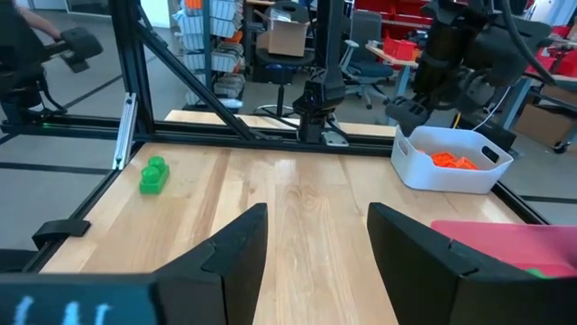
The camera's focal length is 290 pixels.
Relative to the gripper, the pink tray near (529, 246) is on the right.
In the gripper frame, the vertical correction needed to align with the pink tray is one hundred ninety millimetres down.
